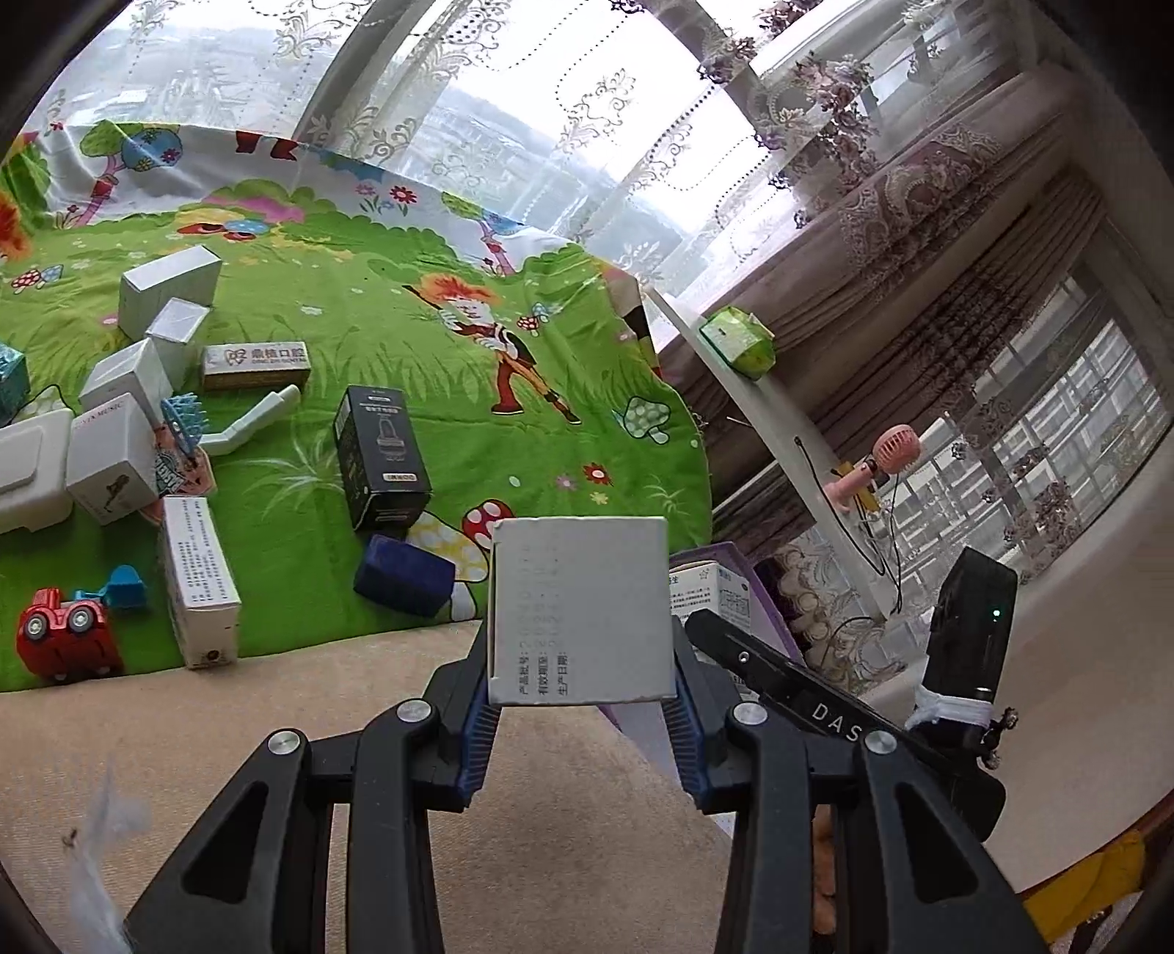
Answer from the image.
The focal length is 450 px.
The camera sees the grey square cardboard box located at (582, 610) at a depth of 9.3 centimetres.
The grey square cardboard box located at (582, 610) is approximately 3.9 centimetres in width.
